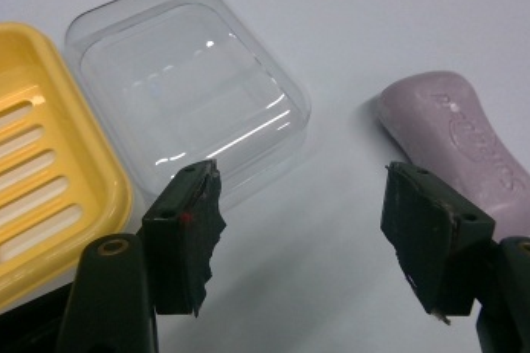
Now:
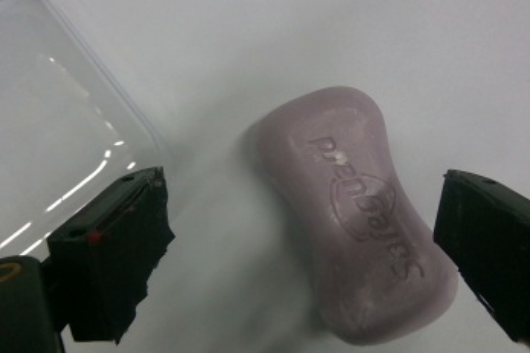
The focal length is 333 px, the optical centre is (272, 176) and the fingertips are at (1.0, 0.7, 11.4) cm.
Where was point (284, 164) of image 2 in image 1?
[411, 110]
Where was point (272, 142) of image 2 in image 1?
[400, 97]
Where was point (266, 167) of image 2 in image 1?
[392, 116]
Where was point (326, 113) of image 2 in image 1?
[440, 79]
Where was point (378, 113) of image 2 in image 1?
[474, 87]
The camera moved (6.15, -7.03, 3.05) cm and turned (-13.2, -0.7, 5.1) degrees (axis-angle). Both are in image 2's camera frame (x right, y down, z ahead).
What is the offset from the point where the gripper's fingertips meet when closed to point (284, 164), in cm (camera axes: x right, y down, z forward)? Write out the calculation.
Same point in image 1: (411, 110)
Lens distortion: small
Corrected for the turn = (411, 110) rotated by (13.2, 0.7, -5.1) degrees = (417, 10)
Disparity in y = 10 - 164 = -154 px
Pixels from centre = 10 - 176 = -166 px
Depth = (focal length * move down - pixels from centre * move ahead) / disparity = (333 * (-7.03) - (-166) * 3.05) / (-154) = (-2340.99 - (-506.3)) / (-154) = -1834.69 / (-154) = 11.9 cm
Right of the camera = (x - centre x) * depth / focal length = (284 - 272) * 11.9 / 333 = 0.4 cm
Down from the camera = (y - centre y) * depth / focal length = (164 - 176) * 11.9 / 333 = -0.4 cm
Offset = (right, down, depth) - fingertips = (0.4, -0.4, 11.9) - (1.0, 0.7, 11.4) = (-0.6, -1.1, 0.5) cm
Between the fingers? maybe
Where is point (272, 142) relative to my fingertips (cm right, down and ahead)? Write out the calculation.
Same point in image 1: (400, 97)
Lens distortion: small
Corrected for the turn = (400, 97) rotated by (13.2, 0.7, -5.1) degrees = (405, -4)
Disparity in y = -4 - 142 = -146 px
Pixels from centre = -4 - 176 = -180 px
Depth = (focal length * move down - pixels from centre * move ahead) / disparity = (333 * (-7.03) - (-180) * 3.05) / (-146) = (-2340.99 - (-549)) / (-146) = -1791.99 / (-146) = 12.3 cm
Right of the camera = (x - centre x) * depth / focal length = (272 - 272) * 12.3 / 333 = 0.0 cm
Down from the camera = (y - centre y) * depth / focal length = (142 - 176) * 12.3 / 333 = -1.3 cm
Offset = (right, down, depth) - fingertips = (0.0, -1.3, 12.3) - (1.0, 0.7, 11.4) = (-1.0, -2.0, 0.9) cm
Between the fingers? maybe
